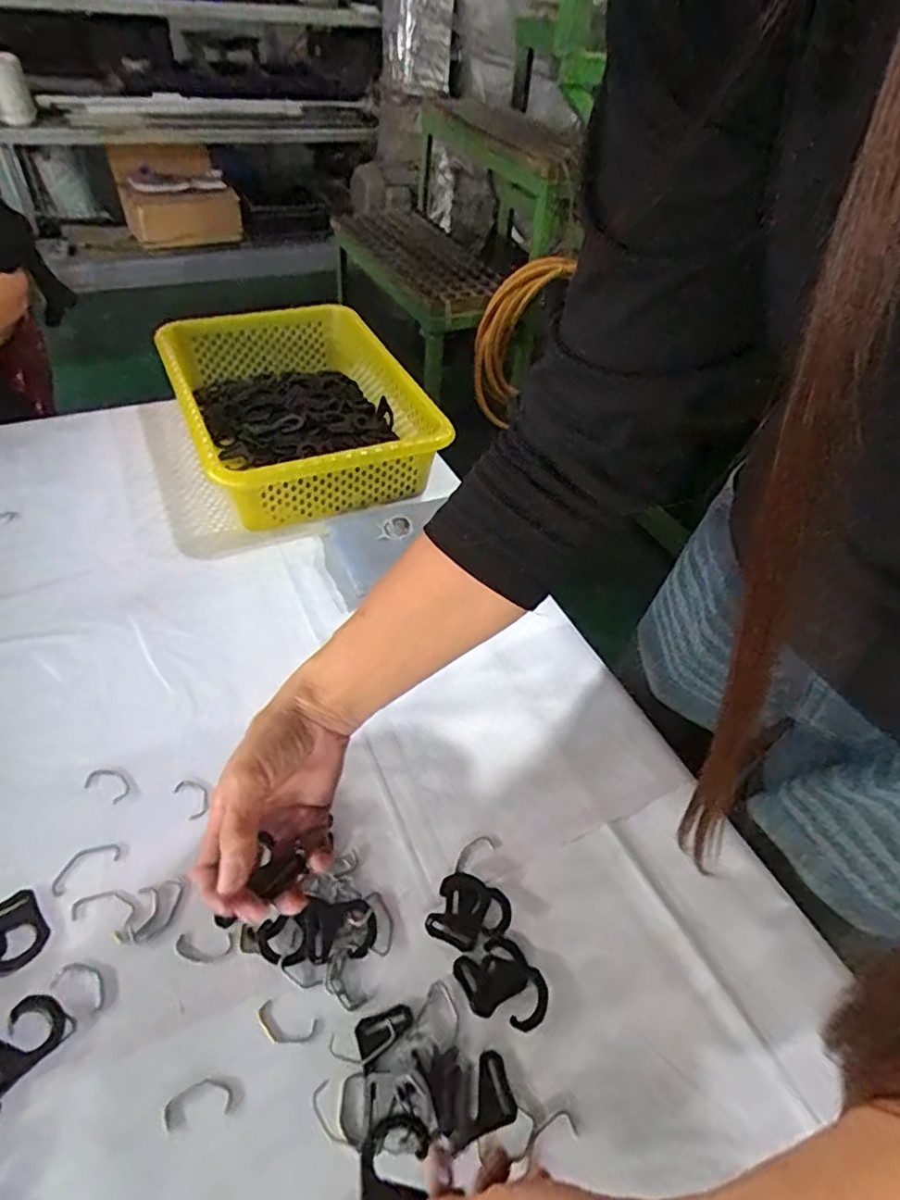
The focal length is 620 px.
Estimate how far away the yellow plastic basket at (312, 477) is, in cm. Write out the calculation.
Edge pixels: (185, 424), (452, 426)
True span ≈ 32.1 cm
Span in the image = √((452 − 185)² + (426 − 424)²) = 267 px
Depth = focal length × true span ÷ span in the image = 620 × 32.1 ÷ 267 = 74.5 cm
